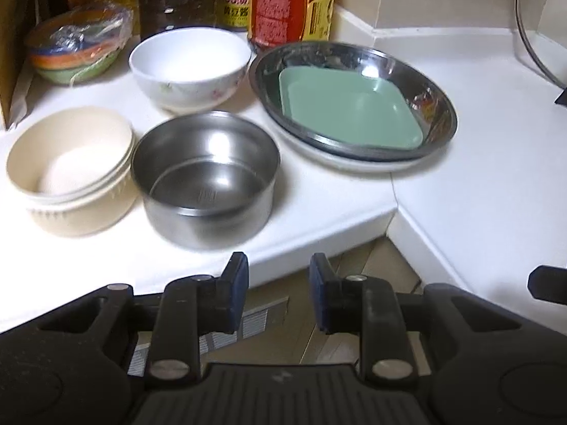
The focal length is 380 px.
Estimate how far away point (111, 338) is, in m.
0.069
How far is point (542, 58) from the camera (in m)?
0.620
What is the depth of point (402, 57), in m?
0.508
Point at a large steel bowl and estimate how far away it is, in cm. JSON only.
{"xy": [434, 113], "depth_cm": 37.5}
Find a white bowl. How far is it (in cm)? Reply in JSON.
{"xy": [189, 69], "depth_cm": 41.6}
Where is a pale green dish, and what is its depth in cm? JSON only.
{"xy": [346, 106], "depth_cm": 40.4}
